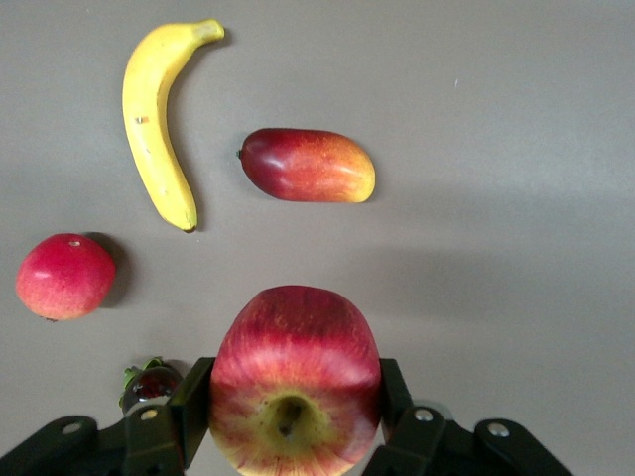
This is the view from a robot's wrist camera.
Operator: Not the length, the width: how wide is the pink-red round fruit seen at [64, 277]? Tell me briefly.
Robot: Close to 7.3 centimetres.
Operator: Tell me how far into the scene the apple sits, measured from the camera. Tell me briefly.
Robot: 13.2 centimetres.
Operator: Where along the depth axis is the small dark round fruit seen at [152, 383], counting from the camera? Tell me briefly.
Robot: Around 37.8 centimetres.
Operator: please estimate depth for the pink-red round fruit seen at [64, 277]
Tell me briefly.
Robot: Depth: 33.3 centimetres.
